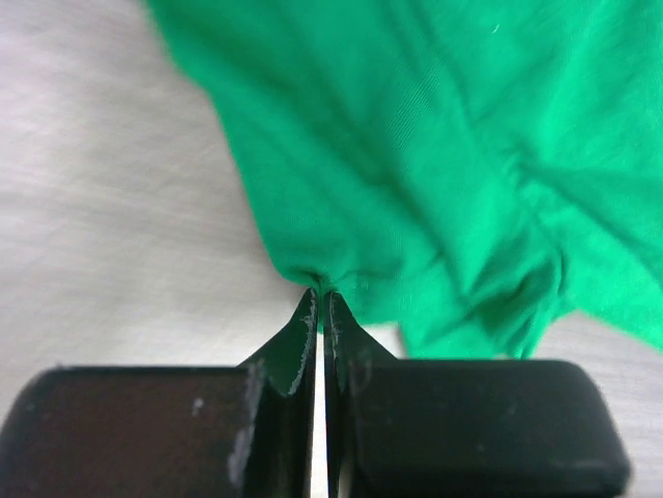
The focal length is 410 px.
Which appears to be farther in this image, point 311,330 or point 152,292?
point 152,292

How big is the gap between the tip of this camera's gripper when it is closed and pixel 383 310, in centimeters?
2.6

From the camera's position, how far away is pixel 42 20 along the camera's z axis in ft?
0.336

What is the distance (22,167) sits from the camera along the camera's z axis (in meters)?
0.114

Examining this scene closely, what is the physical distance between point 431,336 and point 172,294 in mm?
104

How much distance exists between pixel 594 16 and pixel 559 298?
9.7cm

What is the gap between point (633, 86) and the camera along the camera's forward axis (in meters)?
0.120

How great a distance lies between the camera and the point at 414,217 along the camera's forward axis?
5.54 inches

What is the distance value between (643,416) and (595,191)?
0.201 m

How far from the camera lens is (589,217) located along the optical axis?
0.478ft

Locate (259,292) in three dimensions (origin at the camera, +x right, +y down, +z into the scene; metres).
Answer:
(-0.027, 0.015, 0.150)

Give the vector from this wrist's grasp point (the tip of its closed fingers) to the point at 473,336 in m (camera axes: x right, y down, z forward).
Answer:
(0.063, 0.017, 0.020)

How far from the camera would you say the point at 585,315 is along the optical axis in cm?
20.1

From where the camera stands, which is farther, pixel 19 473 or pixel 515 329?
pixel 515 329

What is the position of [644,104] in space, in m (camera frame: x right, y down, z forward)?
(0.094, -0.044, 0.121)

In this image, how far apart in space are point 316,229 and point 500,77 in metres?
0.073

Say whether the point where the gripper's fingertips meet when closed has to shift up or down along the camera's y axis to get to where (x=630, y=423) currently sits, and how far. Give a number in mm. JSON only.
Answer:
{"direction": "down", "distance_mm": 91}

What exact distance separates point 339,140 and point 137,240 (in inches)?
2.86

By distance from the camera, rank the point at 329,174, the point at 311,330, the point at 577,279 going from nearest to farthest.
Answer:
the point at 311,330 < the point at 329,174 < the point at 577,279

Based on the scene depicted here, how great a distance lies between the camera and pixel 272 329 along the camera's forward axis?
158 millimetres

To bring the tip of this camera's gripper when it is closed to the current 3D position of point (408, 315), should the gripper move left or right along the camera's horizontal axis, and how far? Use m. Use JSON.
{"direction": "right", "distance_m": 0.034}

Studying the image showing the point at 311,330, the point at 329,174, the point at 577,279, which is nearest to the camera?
the point at 311,330

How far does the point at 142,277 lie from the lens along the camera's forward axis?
136mm

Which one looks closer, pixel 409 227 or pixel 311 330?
pixel 311 330

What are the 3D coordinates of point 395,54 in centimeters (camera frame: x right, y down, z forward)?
(1.7, -5.2, 10.7)

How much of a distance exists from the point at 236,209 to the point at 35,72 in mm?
64

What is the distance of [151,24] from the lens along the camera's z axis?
108mm
